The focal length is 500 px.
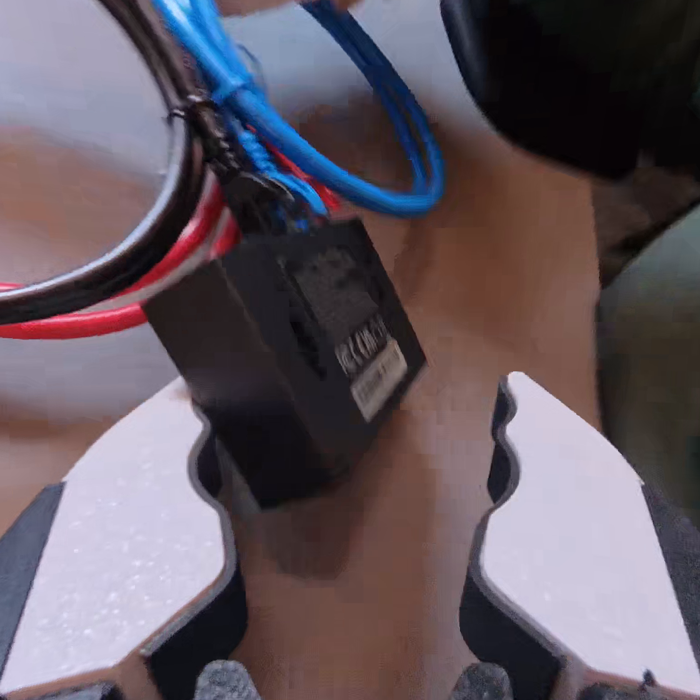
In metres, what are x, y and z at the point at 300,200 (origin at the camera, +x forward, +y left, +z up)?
(0.141, 0.013, 0.039)

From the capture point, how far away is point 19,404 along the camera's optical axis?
0.429ft

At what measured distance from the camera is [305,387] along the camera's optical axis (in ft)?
0.344

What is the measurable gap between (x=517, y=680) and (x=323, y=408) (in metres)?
0.062

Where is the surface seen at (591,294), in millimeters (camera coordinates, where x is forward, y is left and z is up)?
(314, -149, 32)

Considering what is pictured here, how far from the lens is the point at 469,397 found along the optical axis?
22.1cm

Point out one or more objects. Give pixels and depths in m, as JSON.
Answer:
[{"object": "black switch", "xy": [277, 347], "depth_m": 0.101}]

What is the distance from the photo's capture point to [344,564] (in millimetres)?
159

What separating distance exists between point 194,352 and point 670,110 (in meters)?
0.401

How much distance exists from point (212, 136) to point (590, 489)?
0.123 m

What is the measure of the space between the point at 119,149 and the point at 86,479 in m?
0.131

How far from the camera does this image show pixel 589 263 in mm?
326

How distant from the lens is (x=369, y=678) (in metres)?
0.147

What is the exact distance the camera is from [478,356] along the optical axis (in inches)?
9.26

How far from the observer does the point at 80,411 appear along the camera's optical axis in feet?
0.452
